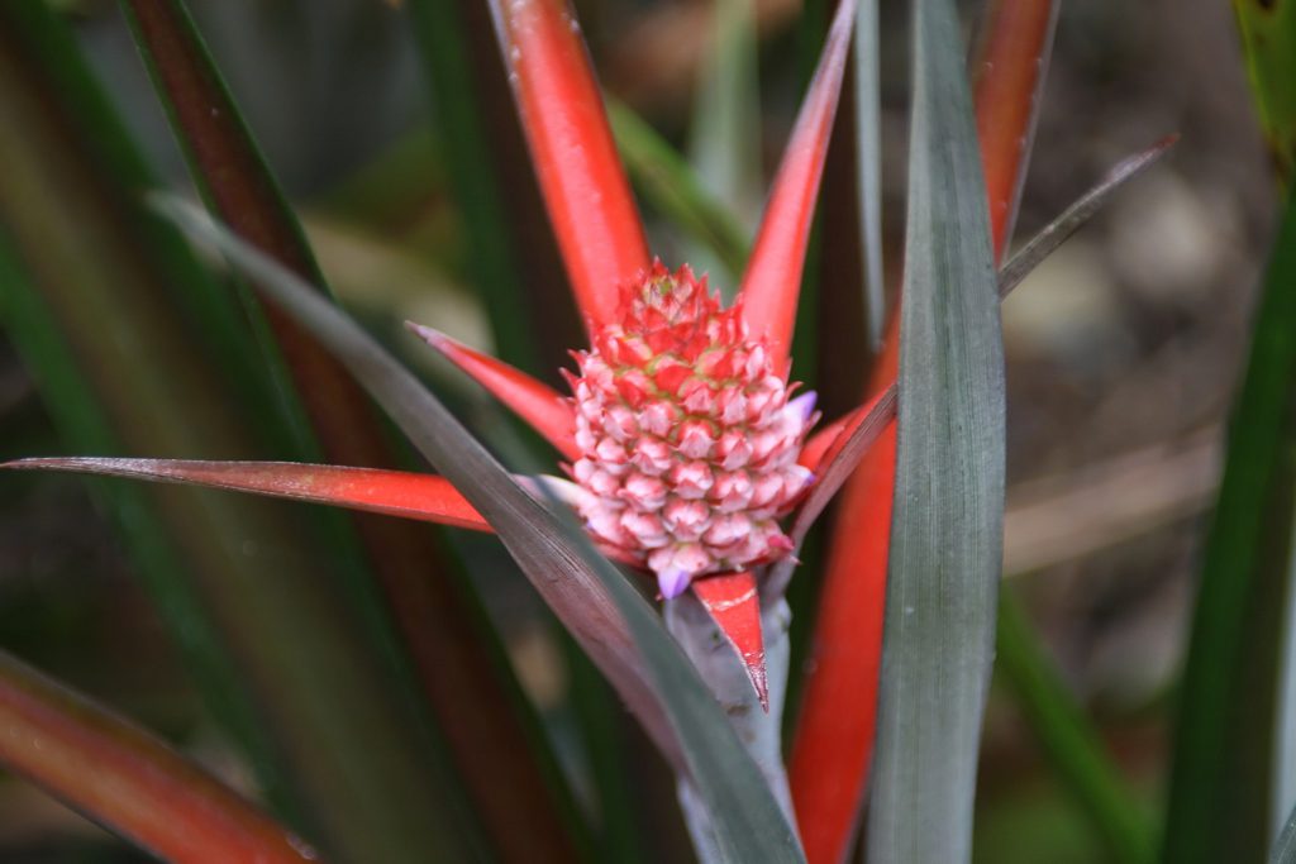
1. Compare the pointed red bract tip seen at (510, 388) with the red-tinged leaf seen at (362, 440): which one is closer to the camera? Answer in a sentence.
Out of the pointed red bract tip seen at (510, 388) and the red-tinged leaf seen at (362, 440), closest to the camera is the pointed red bract tip.
